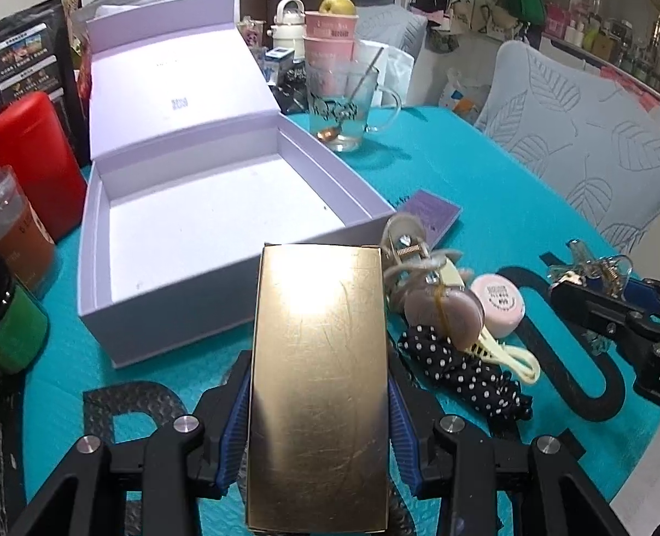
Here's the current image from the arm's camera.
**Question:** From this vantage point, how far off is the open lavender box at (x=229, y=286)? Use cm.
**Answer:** Roughly 19.7 cm

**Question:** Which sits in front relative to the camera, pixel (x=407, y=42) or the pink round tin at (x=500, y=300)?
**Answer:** The pink round tin at (x=500, y=300)

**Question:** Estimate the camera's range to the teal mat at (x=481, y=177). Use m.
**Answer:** Roughly 0.398 m

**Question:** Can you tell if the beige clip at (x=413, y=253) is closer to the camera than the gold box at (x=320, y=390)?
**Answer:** Nope

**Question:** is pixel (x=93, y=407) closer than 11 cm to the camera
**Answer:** Nope

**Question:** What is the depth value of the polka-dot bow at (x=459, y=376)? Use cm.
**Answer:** Roughly 18.8 cm

